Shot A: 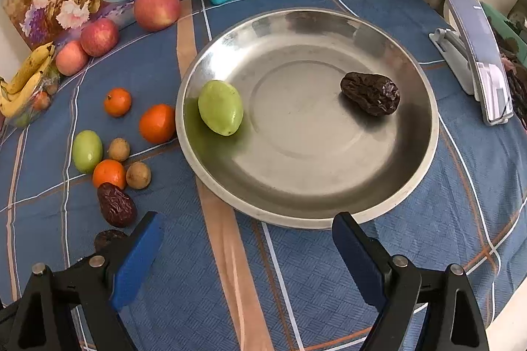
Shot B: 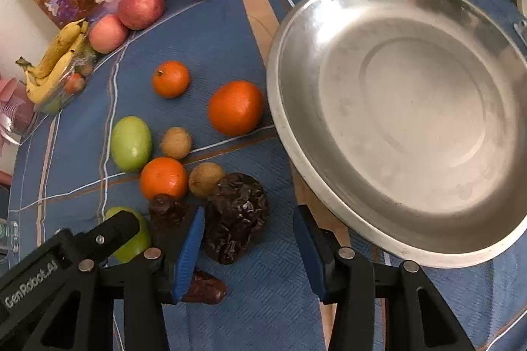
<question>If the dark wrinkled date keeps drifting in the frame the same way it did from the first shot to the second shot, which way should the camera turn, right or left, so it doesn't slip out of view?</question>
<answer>left</answer>
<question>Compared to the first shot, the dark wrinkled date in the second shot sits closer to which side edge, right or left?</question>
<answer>left</answer>
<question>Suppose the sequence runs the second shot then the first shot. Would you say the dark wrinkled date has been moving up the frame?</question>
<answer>yes</answer>
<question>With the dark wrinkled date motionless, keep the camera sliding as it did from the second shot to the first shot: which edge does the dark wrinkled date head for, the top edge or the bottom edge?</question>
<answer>the top edge</answer>
